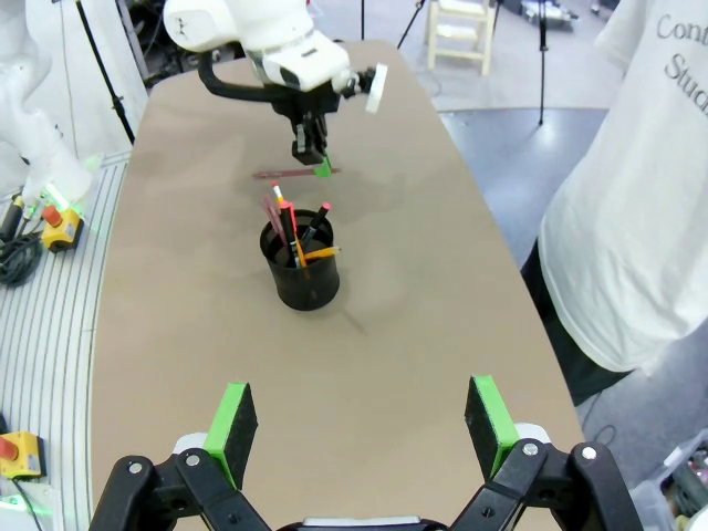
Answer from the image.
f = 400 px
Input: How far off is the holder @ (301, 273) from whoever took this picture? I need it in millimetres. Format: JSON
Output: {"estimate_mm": 434}
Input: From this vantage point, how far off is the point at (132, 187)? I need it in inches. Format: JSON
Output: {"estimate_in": 25.3}
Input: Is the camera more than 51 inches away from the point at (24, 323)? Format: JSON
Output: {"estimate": false}
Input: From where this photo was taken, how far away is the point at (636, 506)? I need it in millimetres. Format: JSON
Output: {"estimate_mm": 953}
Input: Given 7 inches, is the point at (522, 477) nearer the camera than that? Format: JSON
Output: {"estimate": true}
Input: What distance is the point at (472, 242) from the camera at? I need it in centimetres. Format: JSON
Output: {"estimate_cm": 54.9}
